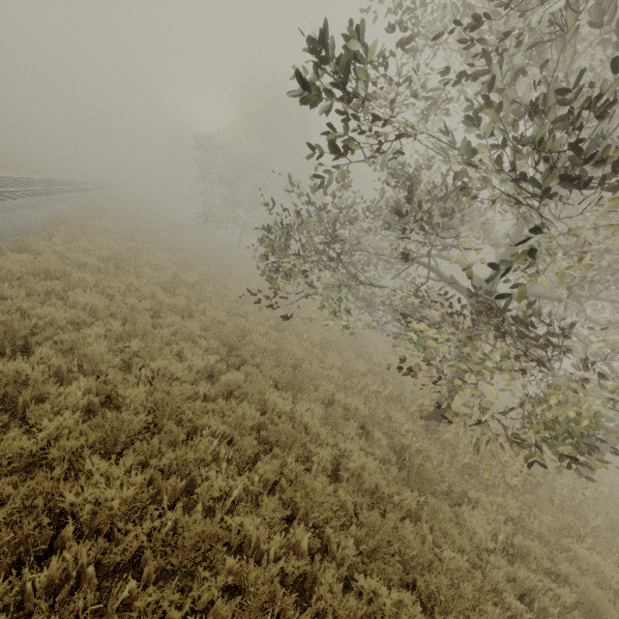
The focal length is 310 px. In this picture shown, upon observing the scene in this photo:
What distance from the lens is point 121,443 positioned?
448cm

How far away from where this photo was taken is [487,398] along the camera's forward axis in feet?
46.9

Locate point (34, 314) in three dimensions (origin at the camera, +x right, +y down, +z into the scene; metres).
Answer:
(-5.83, 0.11, 6.56)

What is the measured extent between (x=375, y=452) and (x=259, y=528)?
3.61 meters

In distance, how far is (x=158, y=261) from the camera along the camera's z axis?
1374 cm

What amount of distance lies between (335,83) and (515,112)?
13.5 feet

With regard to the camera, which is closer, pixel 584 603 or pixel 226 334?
pixel 584 603

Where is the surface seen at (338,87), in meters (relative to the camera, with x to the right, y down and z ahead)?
(0.28, -2.12, 2.96)

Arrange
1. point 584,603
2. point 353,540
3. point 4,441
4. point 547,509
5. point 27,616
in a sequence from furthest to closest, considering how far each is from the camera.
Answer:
1. point 547,509
2. point 584,603
3. point 353,540
4. point 4,441
5. point 27,616

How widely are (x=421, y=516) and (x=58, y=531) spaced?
5257 mm

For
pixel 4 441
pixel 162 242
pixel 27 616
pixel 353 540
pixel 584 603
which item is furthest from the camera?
pixel 162 242

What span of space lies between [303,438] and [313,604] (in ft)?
9.30

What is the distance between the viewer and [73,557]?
2.84 metres

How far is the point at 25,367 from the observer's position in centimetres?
464

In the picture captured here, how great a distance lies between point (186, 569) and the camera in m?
3.18

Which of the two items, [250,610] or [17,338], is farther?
[17,338]

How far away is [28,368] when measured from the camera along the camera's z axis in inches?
184

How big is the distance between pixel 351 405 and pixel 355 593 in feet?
13.8

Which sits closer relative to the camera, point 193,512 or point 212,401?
point 193,512

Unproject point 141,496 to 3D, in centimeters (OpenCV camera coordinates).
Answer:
(-210, 234, 387)

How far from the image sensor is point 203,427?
5.46 m
